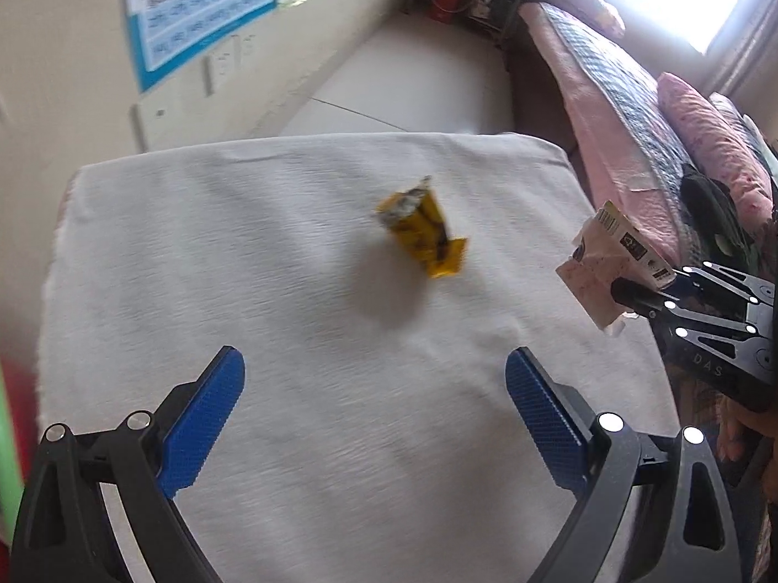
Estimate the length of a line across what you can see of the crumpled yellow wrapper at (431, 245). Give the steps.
Physical size ~ 6.8 cm
Edges: (400, 192), (449, 275)
Size in pixels = sqrt((449 - 400)**2 + (275 - 192)**2) = 96 px
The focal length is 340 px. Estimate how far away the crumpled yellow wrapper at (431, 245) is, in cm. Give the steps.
Distance = focal length * physical size / size in pixels = 340 * 6.8 / 96 = 24.1 cm
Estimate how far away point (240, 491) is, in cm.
14.3
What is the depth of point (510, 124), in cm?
123.6
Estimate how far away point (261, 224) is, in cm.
22.9
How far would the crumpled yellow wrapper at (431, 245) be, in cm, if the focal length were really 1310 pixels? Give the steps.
Distance = focal length * physical size / size in pixels = 1310 * 6.8 / 96 = 92.8 cm
